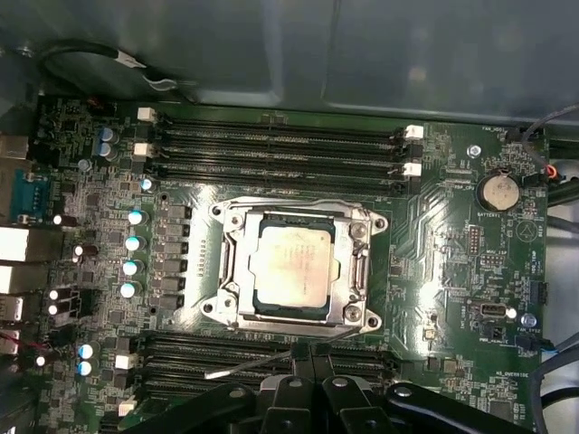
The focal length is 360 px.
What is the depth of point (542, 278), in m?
0.203
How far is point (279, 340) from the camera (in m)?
0.203
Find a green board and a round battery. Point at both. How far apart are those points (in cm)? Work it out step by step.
Green board: pixel (434, 226), depth ≈ 20.6 cm
Round battery: pixel (496, 190), depth ≈ 20.0 cm
Difference in the image plane ≈ 3.8 cm
Depth difference = 20.6 − 20.0 = 0.6 cm
Total distance = √(difference in the image plane² + depth difference²) = √(3.8² + 0.6²) = 3.8 cm
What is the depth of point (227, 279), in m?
0.202
